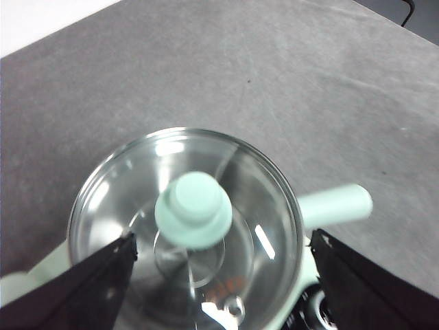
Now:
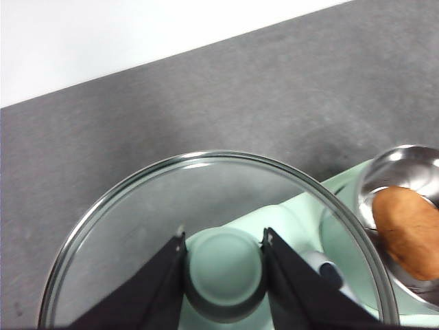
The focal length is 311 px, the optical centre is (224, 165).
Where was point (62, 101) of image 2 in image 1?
out of view
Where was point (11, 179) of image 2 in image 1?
out of view
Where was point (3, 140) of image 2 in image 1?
out of view
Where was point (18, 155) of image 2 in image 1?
out of view
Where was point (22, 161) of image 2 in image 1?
out of view
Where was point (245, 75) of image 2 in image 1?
[7, 107]
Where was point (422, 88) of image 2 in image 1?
[222, 68]
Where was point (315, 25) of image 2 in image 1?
[93, 30]
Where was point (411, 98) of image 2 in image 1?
[213, 82]
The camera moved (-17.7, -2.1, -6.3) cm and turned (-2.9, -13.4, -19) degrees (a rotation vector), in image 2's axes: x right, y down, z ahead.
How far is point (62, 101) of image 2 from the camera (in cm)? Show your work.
Same point in image 1: out of view, so can't triangulate
Estimated depth ~ 47.1 cm
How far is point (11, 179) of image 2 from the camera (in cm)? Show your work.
Same point in image 1: out of view, so can't triangulate
Estimated depth ~ 41.0 cm
